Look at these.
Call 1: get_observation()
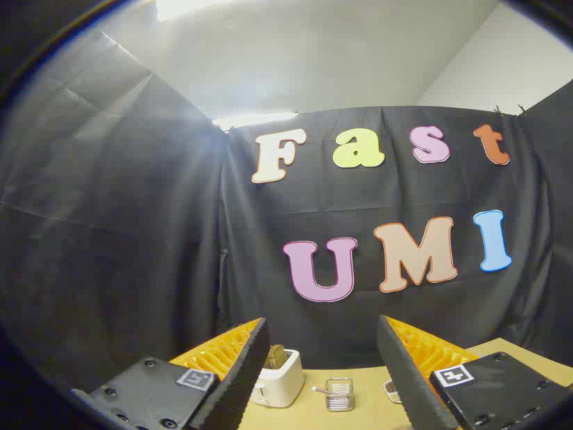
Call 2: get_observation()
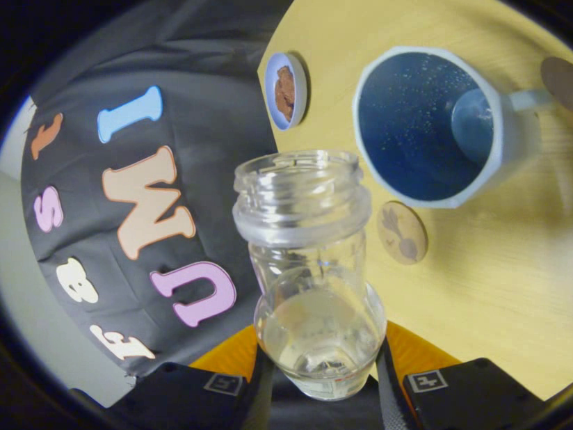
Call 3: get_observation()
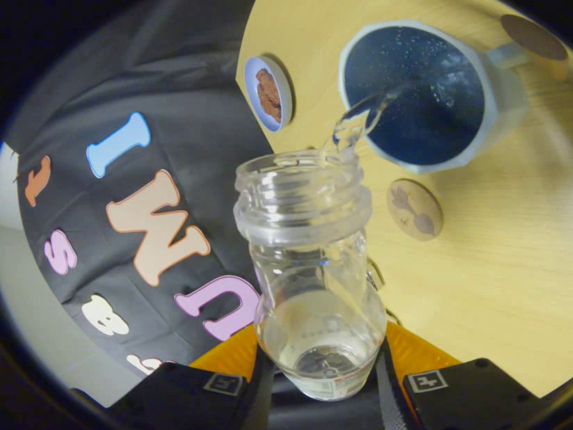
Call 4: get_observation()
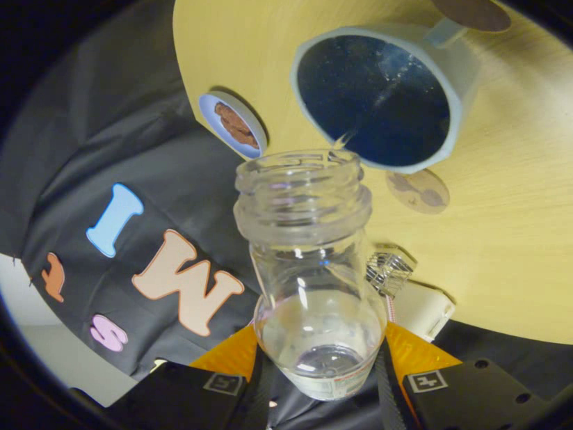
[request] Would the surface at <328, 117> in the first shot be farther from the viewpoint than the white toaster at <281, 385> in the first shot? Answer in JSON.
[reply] {"value": true}
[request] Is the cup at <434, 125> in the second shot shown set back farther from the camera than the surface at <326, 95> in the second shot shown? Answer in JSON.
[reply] {"value": false}
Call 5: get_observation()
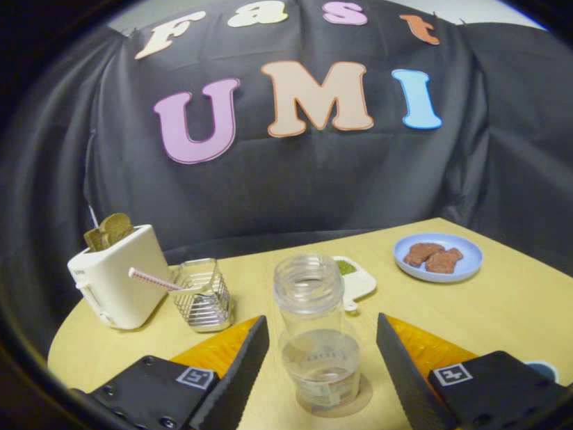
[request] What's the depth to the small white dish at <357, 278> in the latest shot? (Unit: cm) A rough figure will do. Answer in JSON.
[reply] {"value_cm": 36}
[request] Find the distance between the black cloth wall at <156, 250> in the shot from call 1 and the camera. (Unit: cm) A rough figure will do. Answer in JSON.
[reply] {"value_cm": 68}
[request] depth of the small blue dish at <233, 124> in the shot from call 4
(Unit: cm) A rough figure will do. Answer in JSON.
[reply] {"value_cm": 44}
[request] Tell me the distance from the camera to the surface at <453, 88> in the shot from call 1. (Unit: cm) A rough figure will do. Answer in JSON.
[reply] {"value_cm": 137}
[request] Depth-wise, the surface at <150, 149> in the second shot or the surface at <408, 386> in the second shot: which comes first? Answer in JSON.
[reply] {"value": "surface at <408, 386> in the second shot"}
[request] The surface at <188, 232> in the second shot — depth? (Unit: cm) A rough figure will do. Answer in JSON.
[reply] {"value_cm": 73}
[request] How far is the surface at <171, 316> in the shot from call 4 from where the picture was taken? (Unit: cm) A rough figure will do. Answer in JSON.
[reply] {"value_cm": 71}
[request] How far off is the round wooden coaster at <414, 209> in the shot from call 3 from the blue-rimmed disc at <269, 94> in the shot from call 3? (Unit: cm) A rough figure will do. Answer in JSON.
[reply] {"value_cm": 37}
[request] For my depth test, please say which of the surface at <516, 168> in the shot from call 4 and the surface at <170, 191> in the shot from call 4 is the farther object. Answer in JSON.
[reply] {"value": "surface at <170, 191> in the shot from call 4"}
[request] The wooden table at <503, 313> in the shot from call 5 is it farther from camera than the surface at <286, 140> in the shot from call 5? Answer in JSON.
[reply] {"value": false}
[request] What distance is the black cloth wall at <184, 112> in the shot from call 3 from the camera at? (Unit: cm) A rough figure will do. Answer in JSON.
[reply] {"value_cm": 70}
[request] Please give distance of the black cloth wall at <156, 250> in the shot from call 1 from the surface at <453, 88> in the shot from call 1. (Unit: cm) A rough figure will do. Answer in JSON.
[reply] {"value_cm": 254}
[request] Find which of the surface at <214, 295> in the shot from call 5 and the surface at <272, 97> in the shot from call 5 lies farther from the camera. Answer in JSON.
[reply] {"value": "surface at <272, 97> in the shot from call 5"}
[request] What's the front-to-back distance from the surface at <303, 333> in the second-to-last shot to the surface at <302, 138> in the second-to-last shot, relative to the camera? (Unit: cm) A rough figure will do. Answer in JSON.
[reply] {"value_cm": 26}
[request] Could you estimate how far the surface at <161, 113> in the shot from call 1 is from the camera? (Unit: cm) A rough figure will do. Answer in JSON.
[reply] {"value_cm": 77}
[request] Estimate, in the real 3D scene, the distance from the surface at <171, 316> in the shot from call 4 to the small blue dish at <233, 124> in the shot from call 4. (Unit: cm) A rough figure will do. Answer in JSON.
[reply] {"value_cm": 77}
